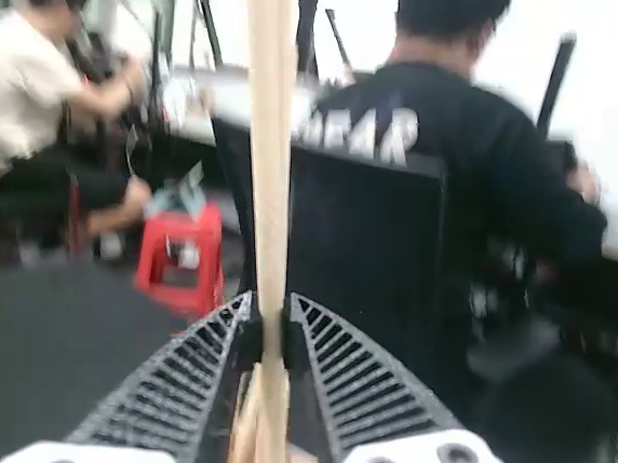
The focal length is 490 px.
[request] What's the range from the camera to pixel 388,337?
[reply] 63.8 cm or so.
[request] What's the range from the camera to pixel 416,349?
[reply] 61.1 cm or so.
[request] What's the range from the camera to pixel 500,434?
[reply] 61.9 cm or so.
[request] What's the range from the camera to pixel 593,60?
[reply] 124.7 cm or so.
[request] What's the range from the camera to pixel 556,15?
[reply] 131.3 cm or so.
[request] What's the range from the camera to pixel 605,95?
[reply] 123.2 cm or so.
